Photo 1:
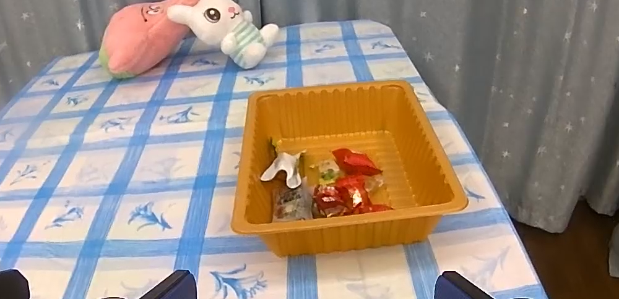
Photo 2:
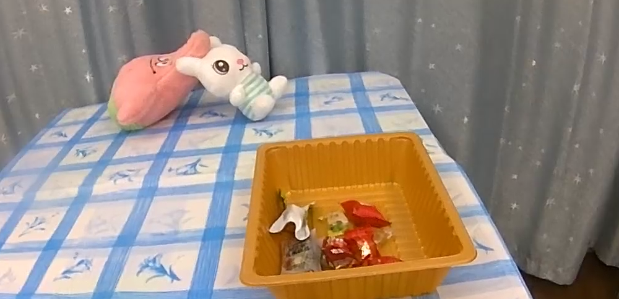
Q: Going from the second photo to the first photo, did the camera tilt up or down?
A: down
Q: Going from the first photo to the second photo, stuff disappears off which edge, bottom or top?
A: bottom
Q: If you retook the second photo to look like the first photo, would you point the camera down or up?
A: down
